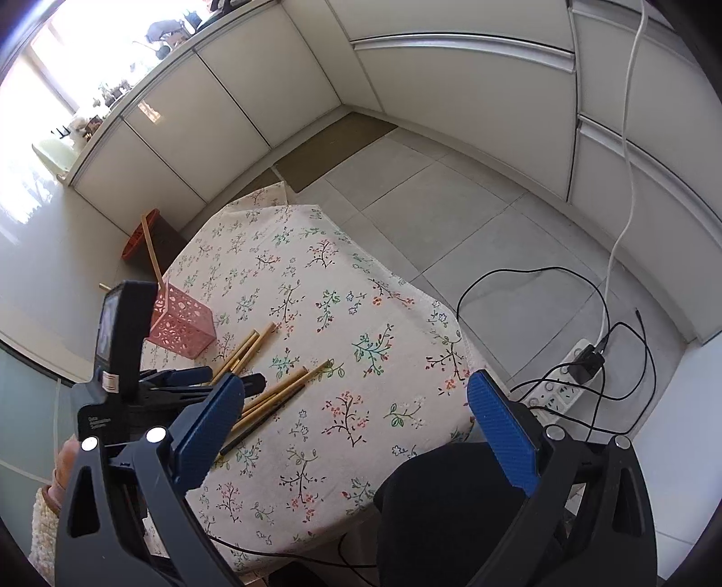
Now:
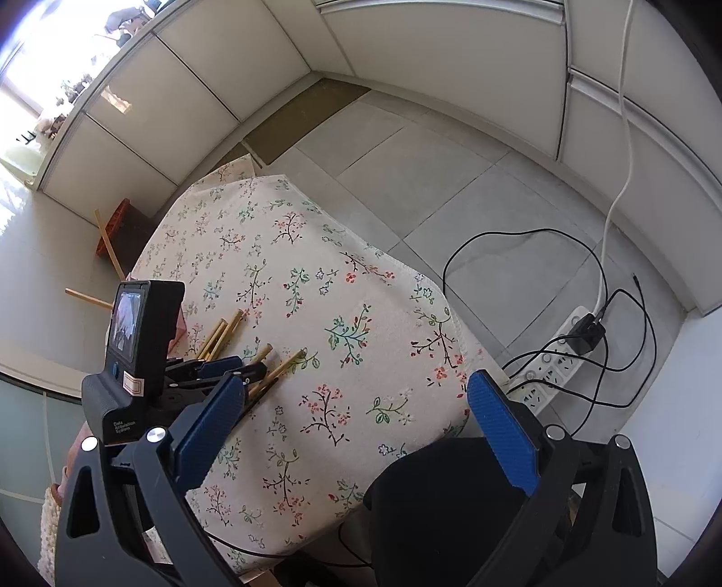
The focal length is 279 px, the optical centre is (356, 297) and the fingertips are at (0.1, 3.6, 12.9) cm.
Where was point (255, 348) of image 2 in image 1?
[285, 357]
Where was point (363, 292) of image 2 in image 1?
[387, 314]
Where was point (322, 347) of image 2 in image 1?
[348, 359]
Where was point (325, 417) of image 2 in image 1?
[345, 420]
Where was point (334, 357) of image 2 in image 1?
[358, 368]
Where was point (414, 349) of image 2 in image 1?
[428, 363]
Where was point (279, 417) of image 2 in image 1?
[302, 420]
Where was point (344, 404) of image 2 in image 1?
[364, 409]
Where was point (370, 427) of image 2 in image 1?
[385, 430]
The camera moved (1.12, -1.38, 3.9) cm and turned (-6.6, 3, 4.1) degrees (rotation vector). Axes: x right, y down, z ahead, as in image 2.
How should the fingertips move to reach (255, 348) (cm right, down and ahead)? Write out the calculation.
Match in image 1: (285, 357)
Lens distortion: too large to triangulate
Depth ≈ 28.5 cm
Right of the camera ≈ -10.9 cm
Down from the camera ≈ 5.5 cm
Offset = (right, down, depth) − fingertips = (-10.9, 5.5, 28.5) − (0.1, 3.6, 12.9) = (-11.0, 1.9, 15.6) cm
Between the fingers? no
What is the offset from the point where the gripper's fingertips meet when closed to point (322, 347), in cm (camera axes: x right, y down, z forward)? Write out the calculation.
Match in image 1: (348, 359)
Lens distortion: small
With the camera's turn undone = (348, 359) rotated by (6.6, -3, -4.1) degrees = (337, 327)
Shift in y = 327 − 347 = -20 px
Pixels from centre = 327 − 297 = 30 px
Depth = (focal length × move down − pixels from centre × move ahead) ÷ shift = (279 × (-1.38) − 30 × 3.9) ÷ (-20) = (-385.02 − 117) ÷ (-20) = -502.02 ÷ (-20) = 25.1 cm
Right of the camera = (x − centre x) × depth ÷ focal length = (322 − 356) × 25.1 ÷ 279 = -3.1 cm
Down from the camera = (y − centre y) × depth ÷ focal length = (347 − 297) × 25.1 ÷ 279 = 4.5 cm
Offset = (right, down, depth) − fingertips = (-3.1, 4.5, 25.1) − (0.1, 3.6, 12.9) = (-3.2, 0.9, 12.2) cm
Between the fingers? no
